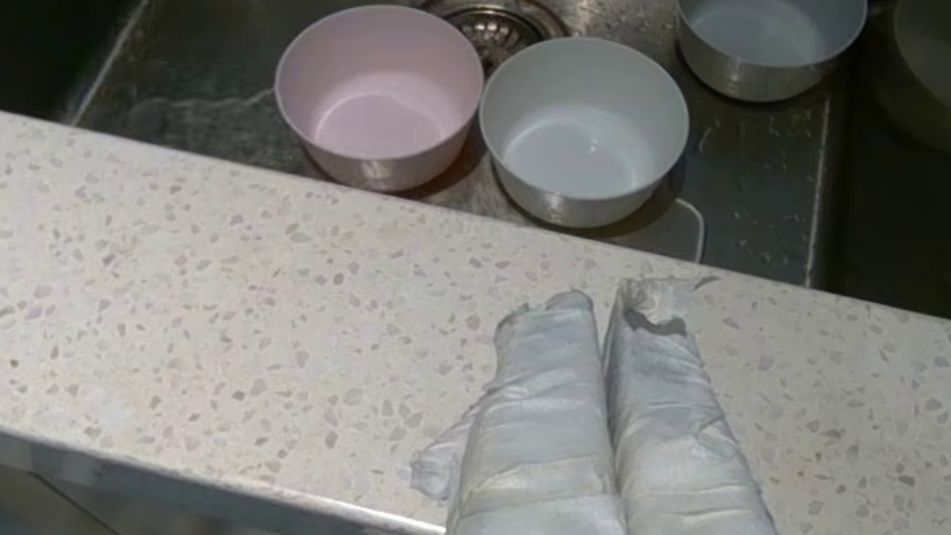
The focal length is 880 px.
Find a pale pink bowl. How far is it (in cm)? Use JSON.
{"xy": [377, 68], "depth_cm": 56.7}
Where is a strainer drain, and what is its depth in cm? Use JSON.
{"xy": [504, 21], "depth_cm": 60.5}
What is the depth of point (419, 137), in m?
0.555
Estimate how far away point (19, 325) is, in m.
0.250
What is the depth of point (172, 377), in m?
0.245
